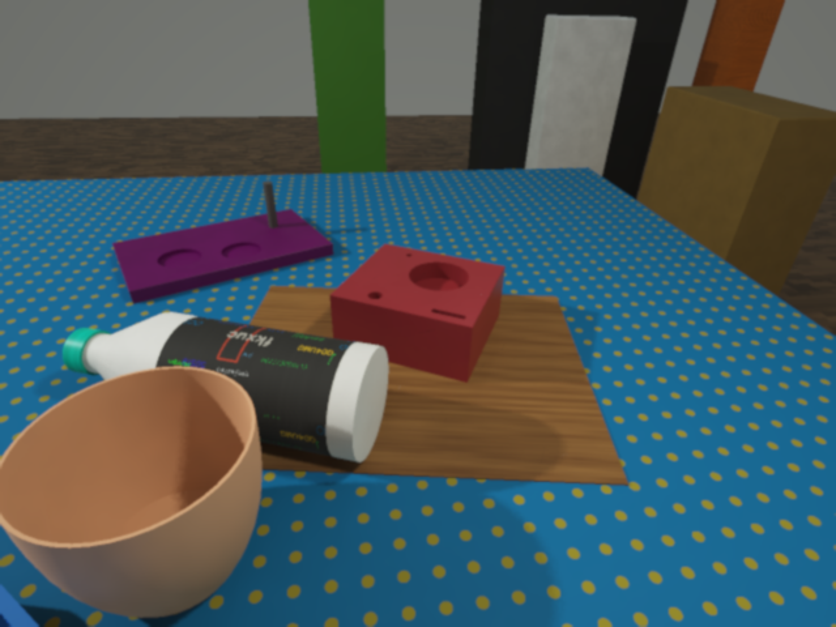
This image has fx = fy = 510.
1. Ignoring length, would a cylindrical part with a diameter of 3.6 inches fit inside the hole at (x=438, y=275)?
no
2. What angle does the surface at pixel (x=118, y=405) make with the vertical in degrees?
around 2 degrees
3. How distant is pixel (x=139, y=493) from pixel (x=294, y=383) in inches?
around 3.9 inches
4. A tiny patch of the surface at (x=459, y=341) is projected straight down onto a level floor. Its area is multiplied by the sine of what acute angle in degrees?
around 0 degrees
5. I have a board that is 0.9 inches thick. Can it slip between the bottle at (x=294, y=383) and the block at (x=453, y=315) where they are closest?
yes
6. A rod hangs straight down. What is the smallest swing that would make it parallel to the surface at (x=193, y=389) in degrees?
around 2 degrees
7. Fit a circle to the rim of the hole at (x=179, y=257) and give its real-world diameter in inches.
around 1.6 inches
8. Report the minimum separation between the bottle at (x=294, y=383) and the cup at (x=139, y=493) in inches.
around 0.5 inches
